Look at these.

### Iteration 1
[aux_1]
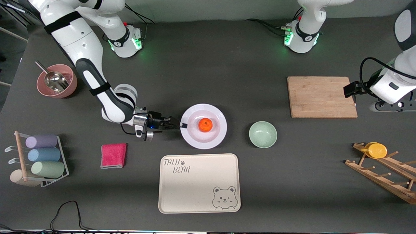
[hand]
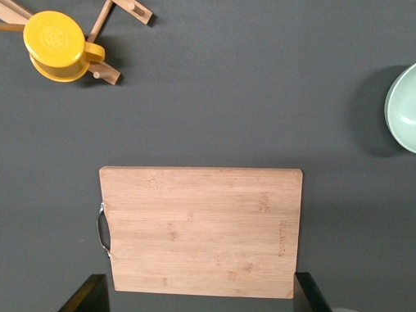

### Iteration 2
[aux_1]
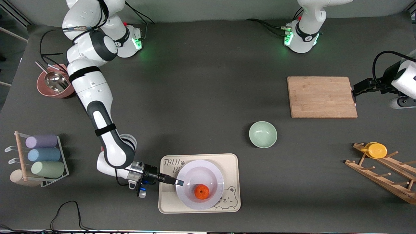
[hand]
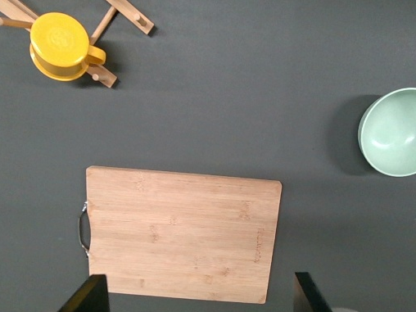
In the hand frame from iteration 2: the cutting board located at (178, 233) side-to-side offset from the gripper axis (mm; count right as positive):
-67
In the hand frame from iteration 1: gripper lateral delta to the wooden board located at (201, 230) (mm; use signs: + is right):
-26
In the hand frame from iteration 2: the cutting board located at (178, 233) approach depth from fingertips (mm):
389
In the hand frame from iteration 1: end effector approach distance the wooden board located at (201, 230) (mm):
369
